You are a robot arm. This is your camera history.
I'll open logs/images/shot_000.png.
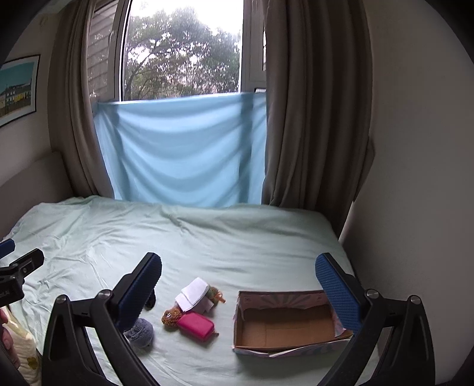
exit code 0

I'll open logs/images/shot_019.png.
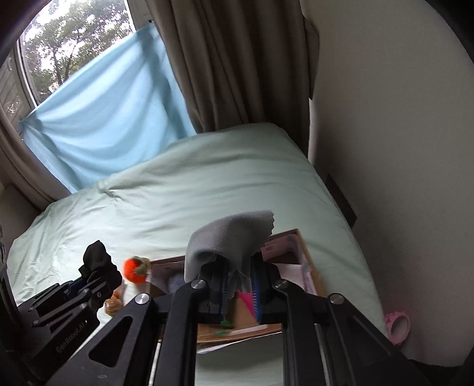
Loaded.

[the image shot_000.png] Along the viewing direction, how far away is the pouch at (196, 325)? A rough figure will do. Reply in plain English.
About 43 cm.
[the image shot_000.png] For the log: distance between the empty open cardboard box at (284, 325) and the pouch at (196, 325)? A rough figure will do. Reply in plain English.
The distance is about 26 cm.
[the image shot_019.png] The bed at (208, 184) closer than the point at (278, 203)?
No
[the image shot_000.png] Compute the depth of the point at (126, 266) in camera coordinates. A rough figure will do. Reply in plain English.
Around 62 cm.
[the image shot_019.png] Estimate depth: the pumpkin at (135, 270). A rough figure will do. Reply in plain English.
39 cm.
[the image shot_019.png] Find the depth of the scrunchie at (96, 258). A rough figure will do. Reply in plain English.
Its depth is about 13 cm.
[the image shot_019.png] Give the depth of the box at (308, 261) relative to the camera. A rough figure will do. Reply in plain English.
Estimated at 28 cm.
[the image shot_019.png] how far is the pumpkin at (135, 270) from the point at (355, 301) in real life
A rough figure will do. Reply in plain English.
About 52 cm, straight-line.
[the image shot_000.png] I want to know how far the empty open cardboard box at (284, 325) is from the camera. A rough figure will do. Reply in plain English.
That's 45 cm.
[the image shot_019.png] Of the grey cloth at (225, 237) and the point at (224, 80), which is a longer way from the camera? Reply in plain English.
The more distant is the point at (224, 80).
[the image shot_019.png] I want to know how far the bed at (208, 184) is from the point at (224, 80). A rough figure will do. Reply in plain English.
My estimate is 42 cm.
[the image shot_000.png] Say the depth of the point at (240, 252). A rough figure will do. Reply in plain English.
Close to 73 cm.
